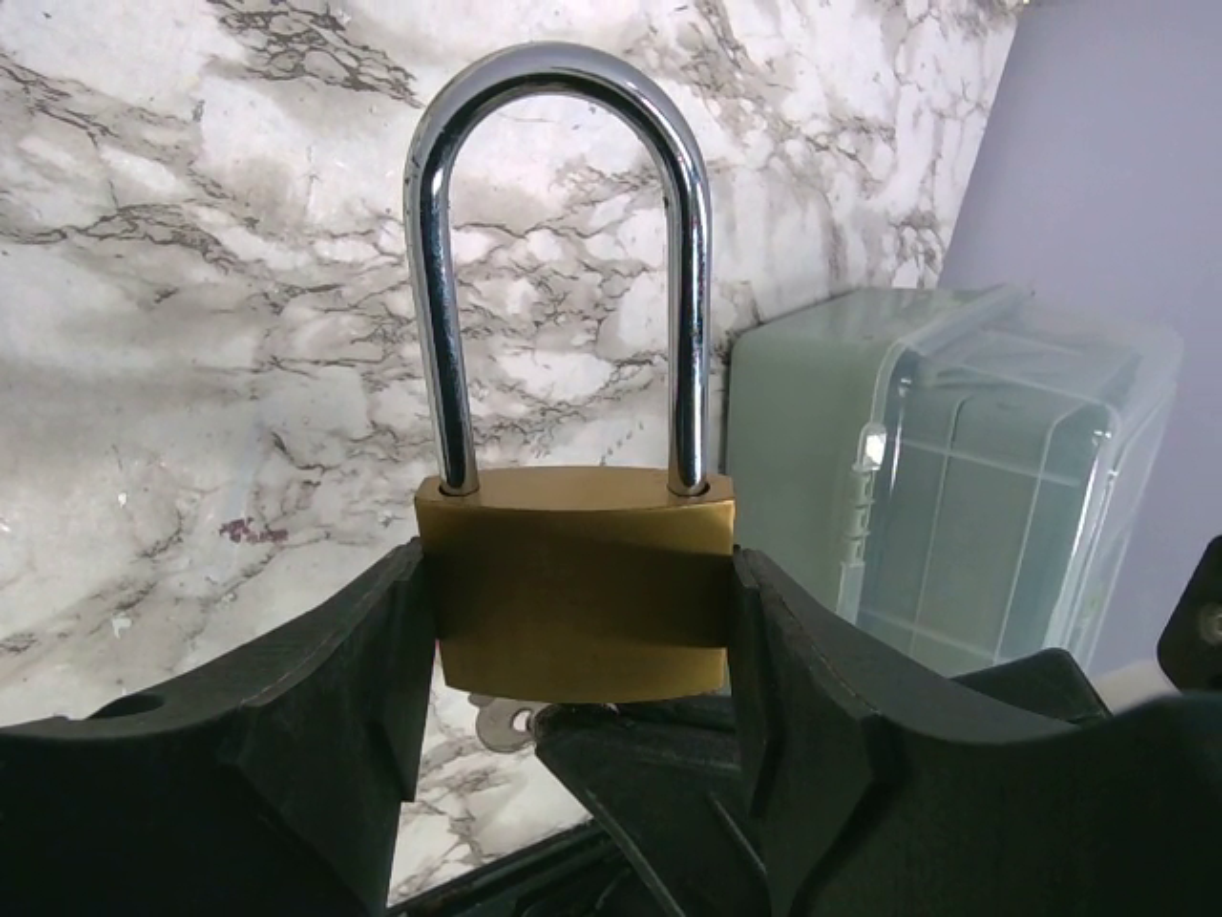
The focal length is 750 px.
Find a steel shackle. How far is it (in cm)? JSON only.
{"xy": [548, 67], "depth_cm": 9.9}
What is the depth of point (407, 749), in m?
0.118
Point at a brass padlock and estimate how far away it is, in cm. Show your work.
Pixel: (579, 581)
Edges: (536, 43), (591, 702)
Size in the image = √((591 − 536)² + (702 − 43)²) = 661 px
Physical size ≈ 11.3 cm
Depth = focal length × physical size / size in the image = 750 × 11.3 / 661 = 12.8 cm
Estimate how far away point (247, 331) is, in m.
0.254
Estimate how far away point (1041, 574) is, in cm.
37.6
